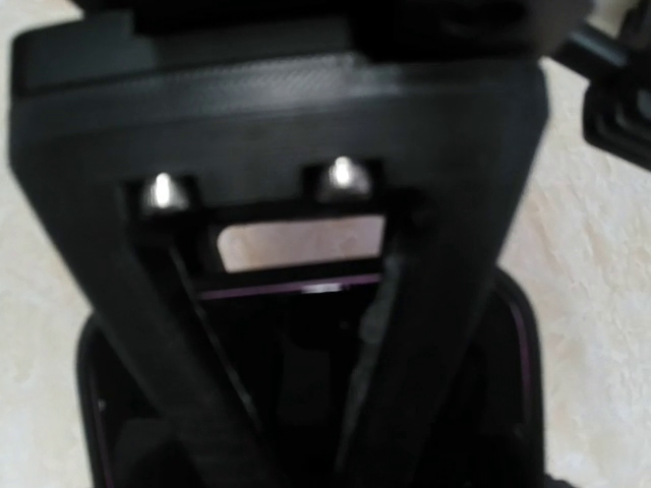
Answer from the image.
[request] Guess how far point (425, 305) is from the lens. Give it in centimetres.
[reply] About 6 centimetres.
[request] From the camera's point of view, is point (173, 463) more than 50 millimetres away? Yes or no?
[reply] Yes.
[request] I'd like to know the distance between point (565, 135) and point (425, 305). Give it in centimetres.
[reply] About 35 centimetres.
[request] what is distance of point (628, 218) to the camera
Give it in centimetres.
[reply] About 36 centimetres.
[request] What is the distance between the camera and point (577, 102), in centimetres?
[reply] About 38 centimetres.
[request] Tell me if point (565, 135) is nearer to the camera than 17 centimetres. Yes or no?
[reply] No.
